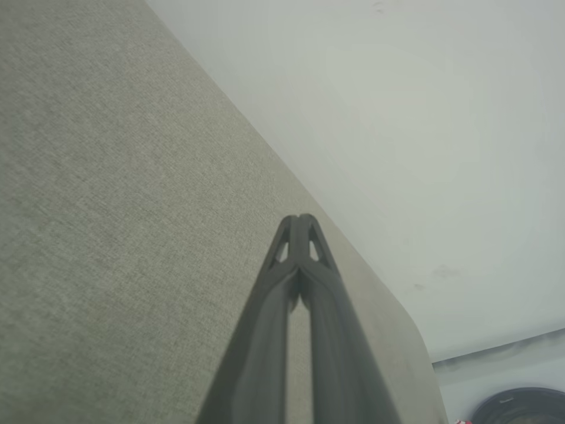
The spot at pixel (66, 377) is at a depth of 13.9 centimeters.
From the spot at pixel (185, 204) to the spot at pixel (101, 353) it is 11.5 centimeters.
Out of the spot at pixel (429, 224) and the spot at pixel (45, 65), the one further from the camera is the spot at pixel (429, 224).
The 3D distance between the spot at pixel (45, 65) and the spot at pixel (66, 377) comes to 19.0 centimeters.
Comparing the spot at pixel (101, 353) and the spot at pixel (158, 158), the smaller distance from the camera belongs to the spot at pixel (101, 353).
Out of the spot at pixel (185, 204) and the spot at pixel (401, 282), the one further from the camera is the spot at pixel (401, 282).
